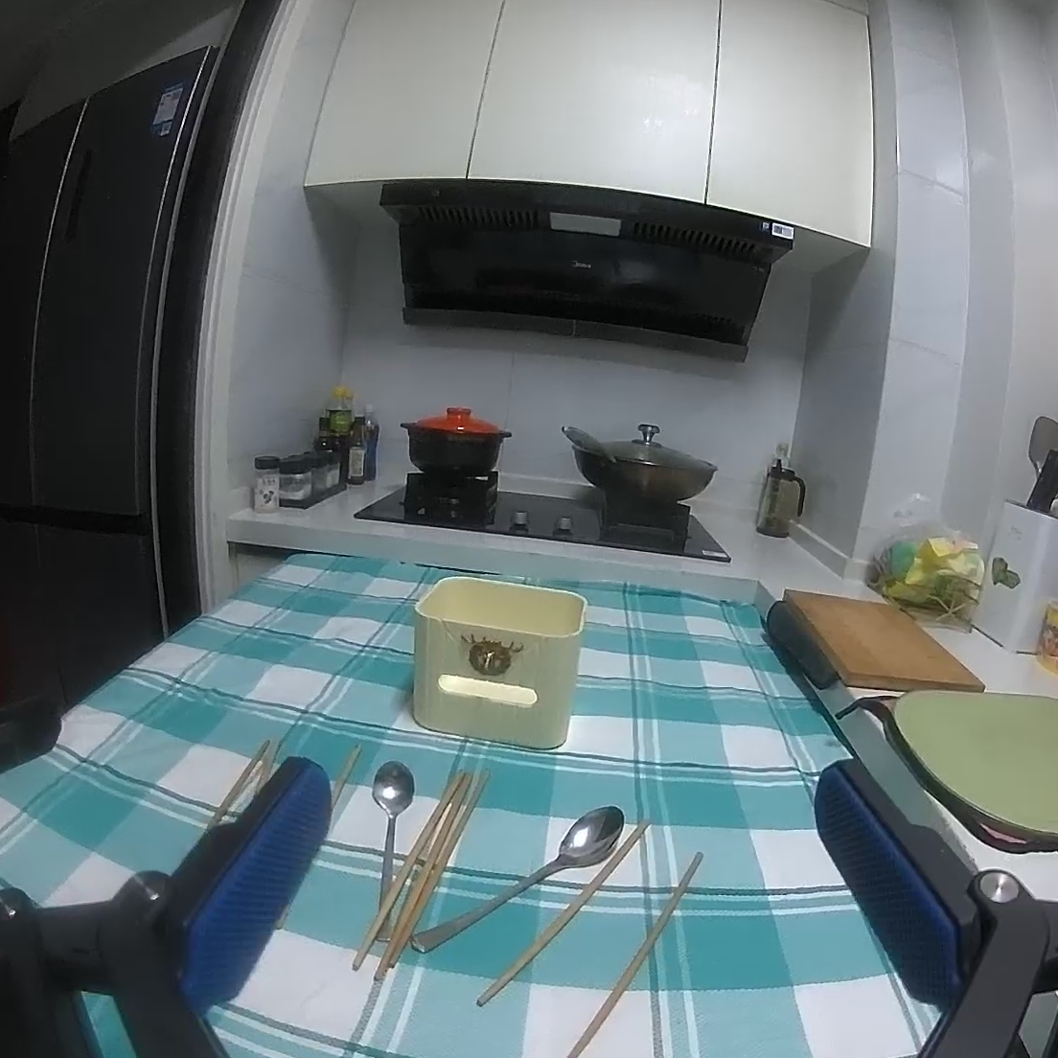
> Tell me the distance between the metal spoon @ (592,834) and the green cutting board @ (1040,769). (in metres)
About 0.465 m.
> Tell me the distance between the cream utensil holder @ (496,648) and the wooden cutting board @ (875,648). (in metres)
About 0.500 m.
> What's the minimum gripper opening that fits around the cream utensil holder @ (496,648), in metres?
0.157 m or so.
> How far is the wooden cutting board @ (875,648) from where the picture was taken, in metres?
Roughly 0.702 m from the viewpoint.
